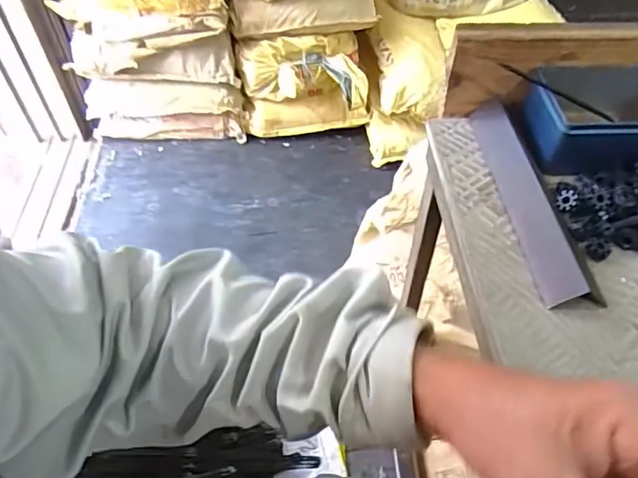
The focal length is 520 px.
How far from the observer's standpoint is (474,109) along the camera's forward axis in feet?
1.819

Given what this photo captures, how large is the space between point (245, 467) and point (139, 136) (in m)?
1.299

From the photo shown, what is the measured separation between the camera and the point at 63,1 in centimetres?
156.5

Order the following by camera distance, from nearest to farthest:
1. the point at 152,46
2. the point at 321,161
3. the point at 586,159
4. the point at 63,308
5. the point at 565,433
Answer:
the point at 565,433 < the point at 63,308 < the point at 586,159 < the point at 152,46 < the point at 321,161

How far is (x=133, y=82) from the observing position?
1692 millimetres

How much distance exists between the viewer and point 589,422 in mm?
176

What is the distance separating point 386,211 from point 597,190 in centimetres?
40.5

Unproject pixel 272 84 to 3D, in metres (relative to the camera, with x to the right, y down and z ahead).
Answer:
(-0.149, -0.504, 1.713)

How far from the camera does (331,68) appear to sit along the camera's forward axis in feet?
5.570

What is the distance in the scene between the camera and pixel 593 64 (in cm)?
52.2

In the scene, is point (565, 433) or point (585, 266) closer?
point (565, 433)

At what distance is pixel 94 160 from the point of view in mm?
1959

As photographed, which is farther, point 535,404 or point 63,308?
point 63,308

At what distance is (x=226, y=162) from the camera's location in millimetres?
1840

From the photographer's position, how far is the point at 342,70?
171.1 cm

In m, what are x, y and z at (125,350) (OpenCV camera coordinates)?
(-0.101, 0.058, 0.278)

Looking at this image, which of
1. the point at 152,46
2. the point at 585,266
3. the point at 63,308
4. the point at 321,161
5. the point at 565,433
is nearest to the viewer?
the point at 565,433

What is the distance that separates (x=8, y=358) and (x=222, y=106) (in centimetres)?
164.8

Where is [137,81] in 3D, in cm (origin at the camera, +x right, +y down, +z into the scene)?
(-57.4, -50.2, 168.8)

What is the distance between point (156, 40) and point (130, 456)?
1.198 m

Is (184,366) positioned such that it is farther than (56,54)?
No

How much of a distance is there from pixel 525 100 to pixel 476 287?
0.239 meters

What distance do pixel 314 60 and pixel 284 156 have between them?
13.65 inches
